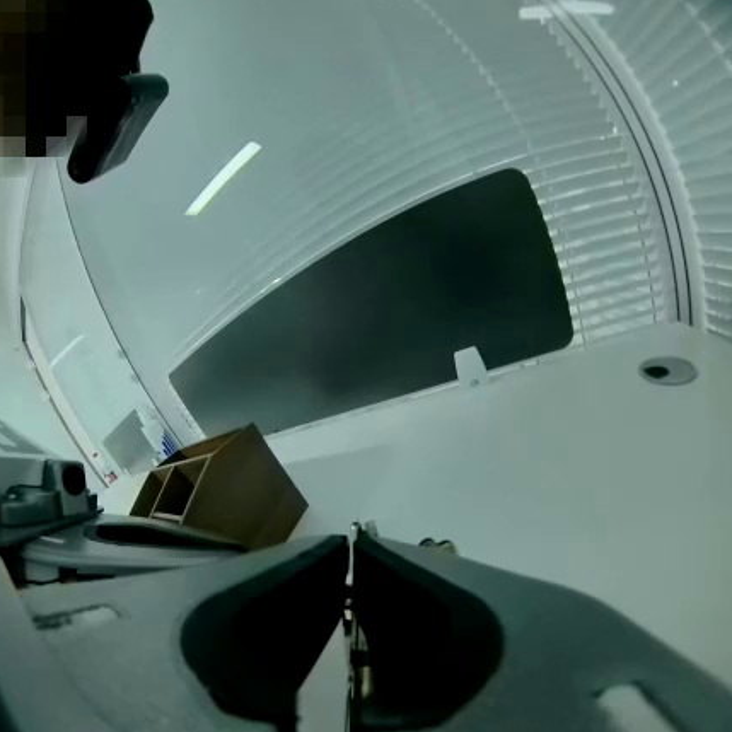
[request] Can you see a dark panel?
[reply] yes
